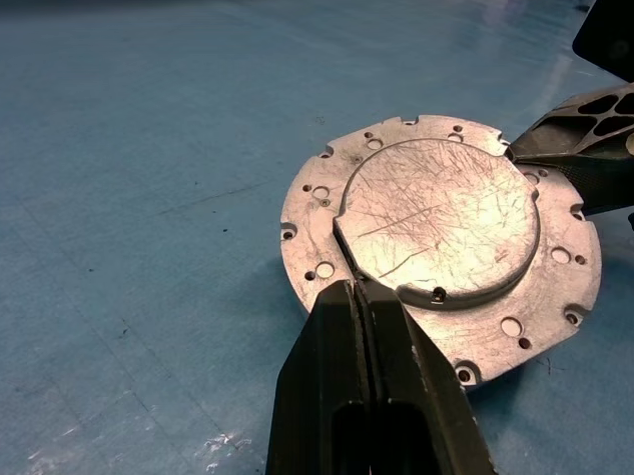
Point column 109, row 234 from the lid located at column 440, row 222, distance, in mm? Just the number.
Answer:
129
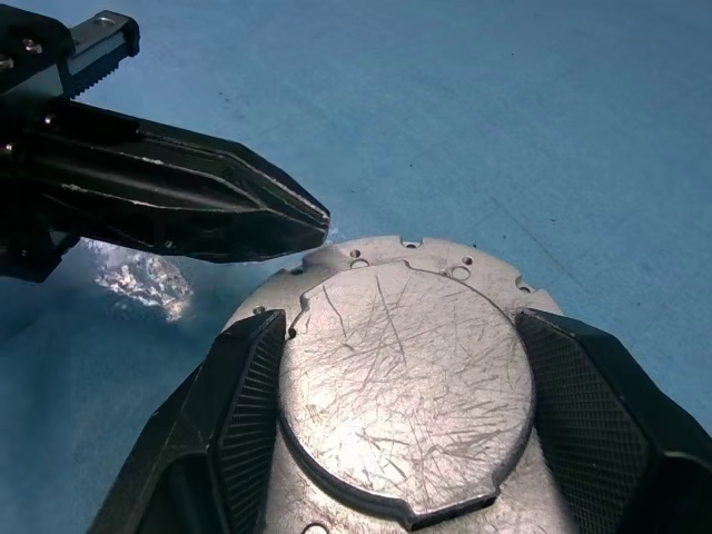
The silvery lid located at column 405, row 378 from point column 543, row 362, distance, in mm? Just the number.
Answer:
29
